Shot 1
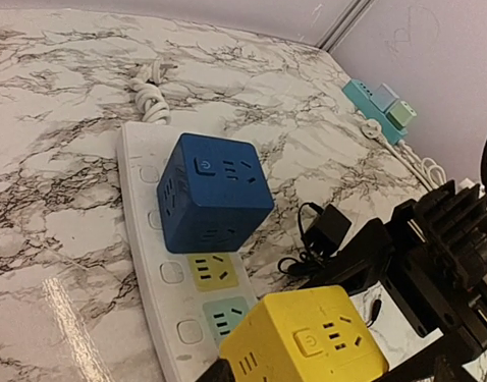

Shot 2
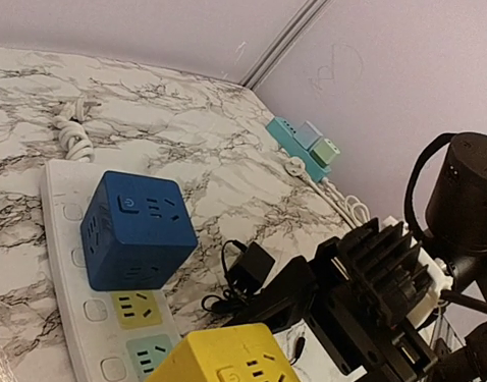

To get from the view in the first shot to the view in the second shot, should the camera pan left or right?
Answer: Right
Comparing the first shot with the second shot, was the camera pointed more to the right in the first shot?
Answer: No
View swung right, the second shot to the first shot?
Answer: No
